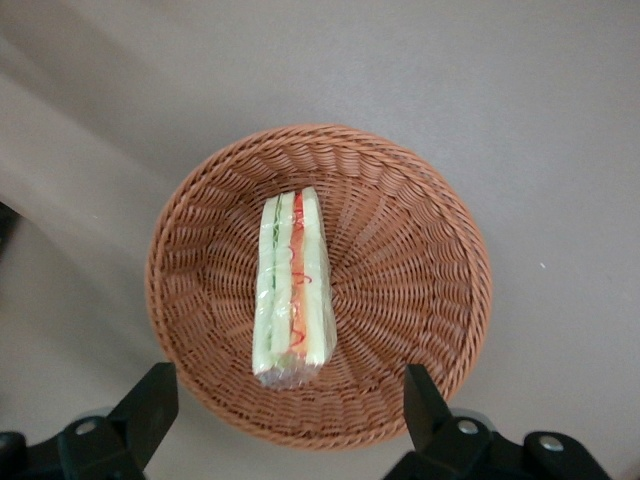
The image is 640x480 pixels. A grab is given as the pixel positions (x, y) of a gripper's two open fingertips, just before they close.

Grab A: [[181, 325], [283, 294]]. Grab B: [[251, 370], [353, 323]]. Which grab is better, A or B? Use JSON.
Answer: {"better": "B", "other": "slips"}

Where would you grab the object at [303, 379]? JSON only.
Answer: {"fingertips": [[238, 338], [343, 305]]}

